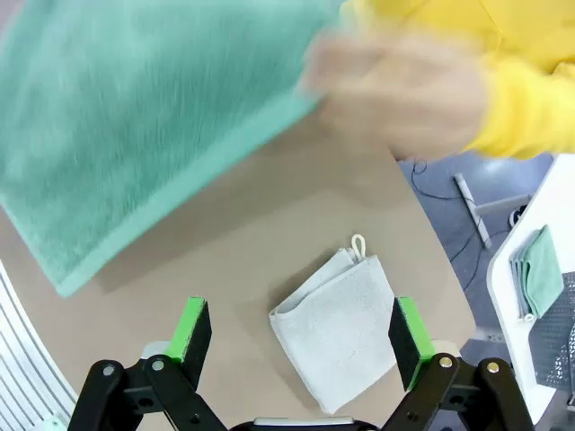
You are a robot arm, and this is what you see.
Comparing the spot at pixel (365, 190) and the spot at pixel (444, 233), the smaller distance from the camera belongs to the spot at pixel (365, 190).
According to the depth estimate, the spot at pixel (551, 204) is 28.1 inches from the camera.
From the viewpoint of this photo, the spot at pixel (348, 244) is 18.6 inches away.
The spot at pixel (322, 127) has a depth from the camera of 19.3 inches.
